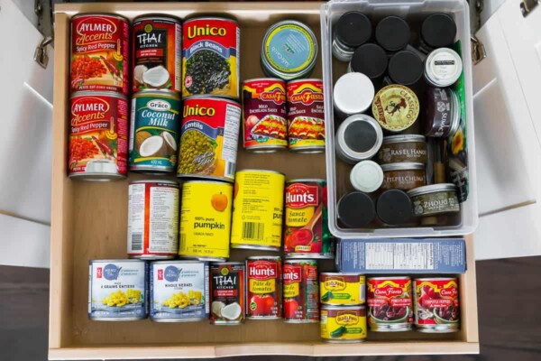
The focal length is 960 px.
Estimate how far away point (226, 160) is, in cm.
135.6
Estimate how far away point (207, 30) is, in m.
1.359
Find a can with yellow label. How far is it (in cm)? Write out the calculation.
Pixel: (206, 220)
Edges: (203, 260), (207, 180)
Size in pixels = √((207 - 203)² + (260 - 180)²) = 80 px
Actual size ≈ 11.1 cm
Distance = focal length · actual size / size in pixels = 960 · 11.1 / 80 = 133.2 cm
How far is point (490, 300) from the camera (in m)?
1.637
